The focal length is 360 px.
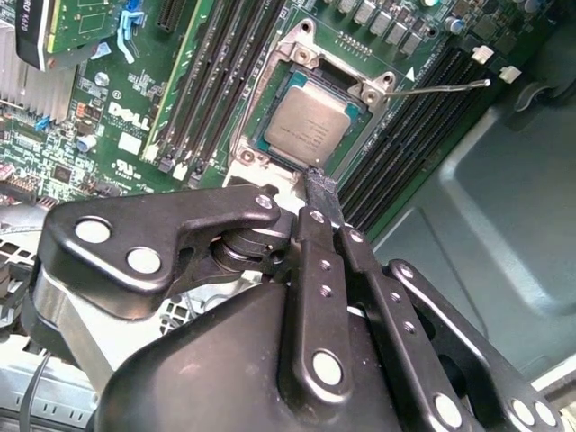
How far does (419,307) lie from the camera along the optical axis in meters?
0.109

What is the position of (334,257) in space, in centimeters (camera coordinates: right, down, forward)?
(1.3, 1.2, 9.8)

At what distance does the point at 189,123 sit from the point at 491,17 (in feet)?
0.593

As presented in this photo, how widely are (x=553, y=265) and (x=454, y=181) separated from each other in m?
0.090

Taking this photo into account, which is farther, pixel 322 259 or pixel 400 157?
pixel 400 157

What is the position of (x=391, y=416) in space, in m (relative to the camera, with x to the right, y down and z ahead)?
(0.020, 0.039, 0.068)

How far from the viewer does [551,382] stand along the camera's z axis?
0.118 meters

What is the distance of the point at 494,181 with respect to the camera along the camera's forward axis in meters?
0.194

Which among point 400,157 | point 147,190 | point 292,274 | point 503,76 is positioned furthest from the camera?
point 147,190

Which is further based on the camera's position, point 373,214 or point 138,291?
point 373,214

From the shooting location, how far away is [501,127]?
20.7cm

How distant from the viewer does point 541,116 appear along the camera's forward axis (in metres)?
0.184

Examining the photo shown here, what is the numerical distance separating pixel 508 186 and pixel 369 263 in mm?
116

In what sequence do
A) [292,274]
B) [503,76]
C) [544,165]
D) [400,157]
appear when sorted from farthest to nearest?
[400,157] → [503,76] → [544,165] → [292,274]

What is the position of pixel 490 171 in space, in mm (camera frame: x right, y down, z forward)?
(115, -24, 201)

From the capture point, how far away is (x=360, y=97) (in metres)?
0.212

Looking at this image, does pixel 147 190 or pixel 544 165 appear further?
pixel 147 190

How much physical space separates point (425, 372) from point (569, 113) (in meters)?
0.165

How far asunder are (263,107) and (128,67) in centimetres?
8.2

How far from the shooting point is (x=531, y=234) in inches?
6.29

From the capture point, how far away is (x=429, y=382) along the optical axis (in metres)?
0.071

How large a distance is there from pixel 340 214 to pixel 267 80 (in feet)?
0.353

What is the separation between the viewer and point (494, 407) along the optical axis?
3.25 inches
